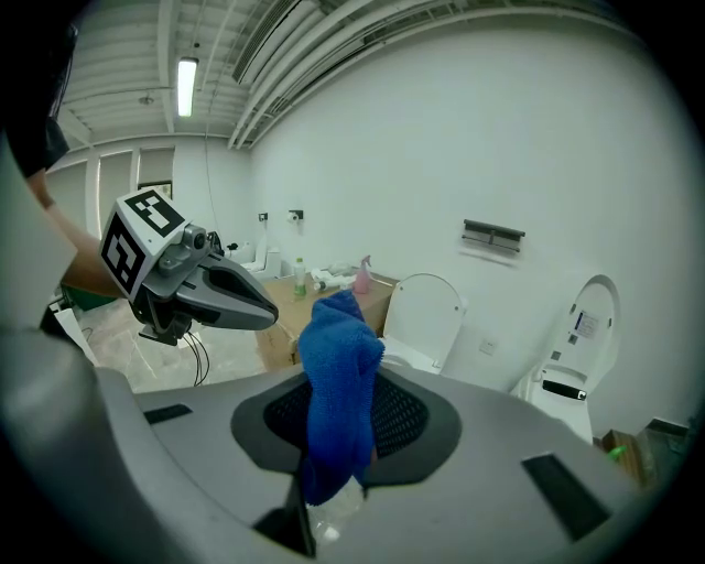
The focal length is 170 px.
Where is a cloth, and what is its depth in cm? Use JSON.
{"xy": [336, 386], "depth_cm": 7.3}
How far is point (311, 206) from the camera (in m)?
1.634
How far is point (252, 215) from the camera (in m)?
2.983
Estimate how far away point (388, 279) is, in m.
1.141
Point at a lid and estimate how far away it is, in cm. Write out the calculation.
Position in the image: (424, 311)
Opposite edges: (392, 298), (458, 329)
Size in pixels = √((458 − 392)² + (329 − 298)²) = 73 px
Real size ≈ 36.4 cm
Distance = focal length × real size ÷ size in pixels = 170 × 36.4 ÷ 73 = 84.8 cm
